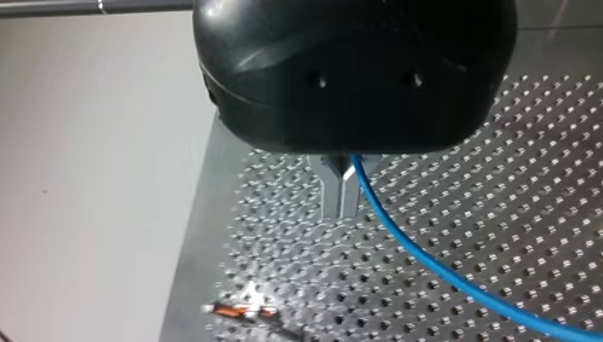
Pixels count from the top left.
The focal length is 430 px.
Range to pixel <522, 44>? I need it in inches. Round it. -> about 19 in
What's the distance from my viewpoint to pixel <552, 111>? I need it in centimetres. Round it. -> about 44 cm
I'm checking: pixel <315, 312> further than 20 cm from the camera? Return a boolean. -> true
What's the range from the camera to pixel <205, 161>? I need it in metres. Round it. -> about 0.50 m
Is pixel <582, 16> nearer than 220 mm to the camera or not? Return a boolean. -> false
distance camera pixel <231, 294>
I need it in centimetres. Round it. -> about 42 cm
